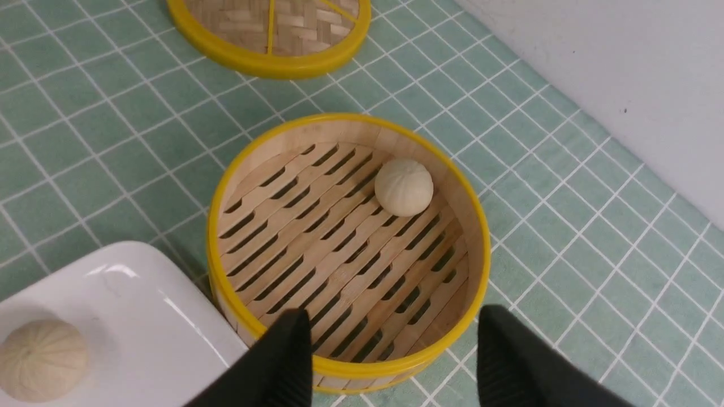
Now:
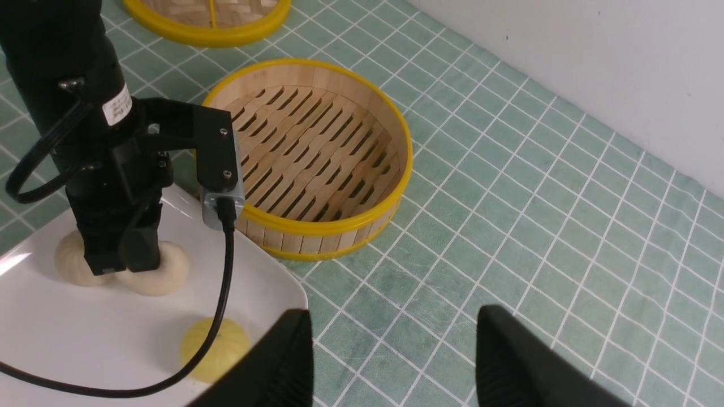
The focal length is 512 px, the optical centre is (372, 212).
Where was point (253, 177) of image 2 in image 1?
[278, 266]
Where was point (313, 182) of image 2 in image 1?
[352, 284]
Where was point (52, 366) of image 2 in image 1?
out of view
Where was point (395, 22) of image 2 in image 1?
[487, 70]
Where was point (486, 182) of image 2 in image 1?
[576, 305]
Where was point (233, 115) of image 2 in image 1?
[269, 175]
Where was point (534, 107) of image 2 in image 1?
[646, 205]
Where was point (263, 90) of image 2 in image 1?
[313, 146]
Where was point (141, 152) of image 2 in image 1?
moved
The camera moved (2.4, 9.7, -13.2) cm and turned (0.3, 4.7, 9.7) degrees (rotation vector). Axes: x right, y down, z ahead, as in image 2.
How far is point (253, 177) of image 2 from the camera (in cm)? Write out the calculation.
Match in image 1: (278, 266)
Lens distortion: small
Without the rotation = (278, 266) rotated by (-0.3, -4.7, -9.7) degrees = (245, 289)
Disparity in y = 289 - 177 = 112 px
Pixels from centre = 289 - 212 = 77 px
Depth = (focal length * move down - pixels from centre * move ahead) / disparity = (512 * 9.7 - 77 * (-13.2)) / 112 = (4966.4 - (-1016.4)) / 112 = 5982.8 / 112 = 53.4 cm
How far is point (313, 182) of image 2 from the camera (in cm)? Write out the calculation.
Match in image 1: (352, 284)
Lens distortion: small
Without the rotation = (352, 284) rotated by (-0.3, -4.7, -9.7) degrees = (323, 293)
Disparity in y = 293 - 182 = 111 px
Pixels from centre = 293 - 212 = 81 px
Depth = (focal length * move down - pixels from centre * move ahead) / disparity = (512 * 9.7 - 81 * (-13.2)) / 111 = (4966.4 - (-1069.2)) / 111 = 6035.6 / 111 = 54.4 cm
